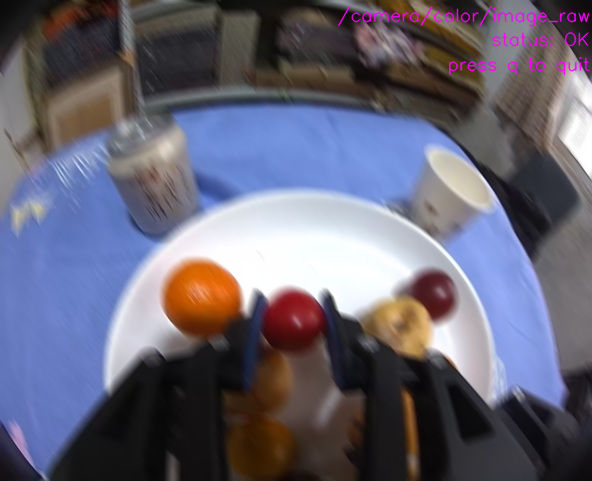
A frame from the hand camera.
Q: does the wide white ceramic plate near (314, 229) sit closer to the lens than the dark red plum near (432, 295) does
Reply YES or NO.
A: NO
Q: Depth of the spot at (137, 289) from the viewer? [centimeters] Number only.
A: 11.2
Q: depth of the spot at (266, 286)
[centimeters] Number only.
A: 15.2
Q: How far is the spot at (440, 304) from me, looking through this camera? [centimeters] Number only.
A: 12.1
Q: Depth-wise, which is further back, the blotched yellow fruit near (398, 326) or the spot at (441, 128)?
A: spot at (441, 128)
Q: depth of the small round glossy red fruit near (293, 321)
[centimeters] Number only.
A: 9.7
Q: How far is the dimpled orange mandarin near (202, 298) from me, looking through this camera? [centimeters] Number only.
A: 10.3
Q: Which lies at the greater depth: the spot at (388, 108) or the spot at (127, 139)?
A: spot at (388, 108)
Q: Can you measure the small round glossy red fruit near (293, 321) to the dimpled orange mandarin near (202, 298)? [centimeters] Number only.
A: 4.5
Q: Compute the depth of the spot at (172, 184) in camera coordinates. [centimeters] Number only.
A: 14.1
